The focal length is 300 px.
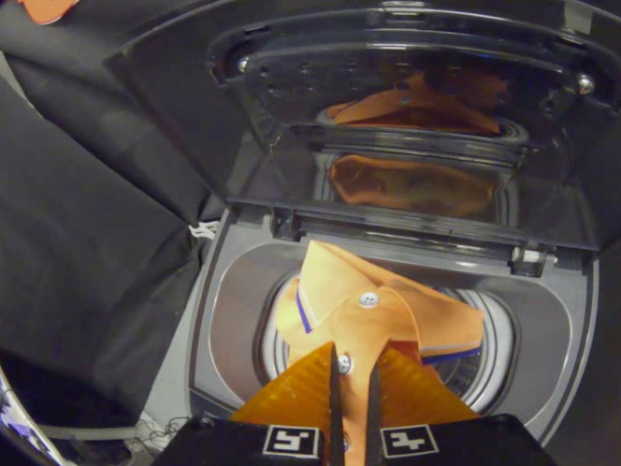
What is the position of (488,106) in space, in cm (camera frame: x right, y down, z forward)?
(7.5, -6.4, 10.3)

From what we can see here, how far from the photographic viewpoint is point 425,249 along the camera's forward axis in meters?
0.224

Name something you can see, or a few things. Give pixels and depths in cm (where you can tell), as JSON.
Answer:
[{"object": "black cloth booth wall", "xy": [33, 212]}, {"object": "grey top-loading washing machine", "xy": [556, 325], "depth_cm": 17.0}]

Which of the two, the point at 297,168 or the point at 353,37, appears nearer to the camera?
the point at 353,37

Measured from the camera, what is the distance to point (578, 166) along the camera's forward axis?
0.349 feet

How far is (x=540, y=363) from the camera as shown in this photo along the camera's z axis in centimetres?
16.8

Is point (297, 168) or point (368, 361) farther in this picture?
point (297, 168)

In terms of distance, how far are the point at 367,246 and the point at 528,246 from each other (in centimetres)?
13.3

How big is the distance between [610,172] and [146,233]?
1.145 meters

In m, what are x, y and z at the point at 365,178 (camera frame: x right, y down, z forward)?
(0.035, -0.041, 0.190)

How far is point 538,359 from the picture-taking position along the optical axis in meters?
0.171

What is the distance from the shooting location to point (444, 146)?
140 millimetres

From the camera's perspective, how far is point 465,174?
0.501 ft

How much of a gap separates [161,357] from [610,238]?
1618 millimetres

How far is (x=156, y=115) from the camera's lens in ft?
0.609

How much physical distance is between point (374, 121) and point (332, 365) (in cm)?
13.4

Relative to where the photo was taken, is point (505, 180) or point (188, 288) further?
point (188, 288)

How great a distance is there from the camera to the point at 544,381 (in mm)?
156
